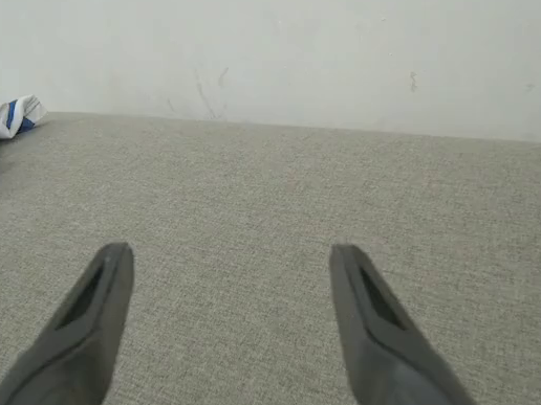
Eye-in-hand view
Query: What is the distance between the spot at column 231, row 125 and the spot at column 441, row 28, measured point to point, in meters?
Result: 0.22
Query: In this picture, how far from the camera is the spot at column 315, row 287, in meters?
Result: 0.27
Query: am i right that the spot at column 231, row 125 is further from camera than the spot at column 480, row 222
Result: Yes.
Query: camera to the spot at column 491, row 254 distance pls
In meters, please.
Result: 0.28
Query: Looking at this photo, what's the depth of the spot at column 310, row 79, in meters?
Result: 0.58
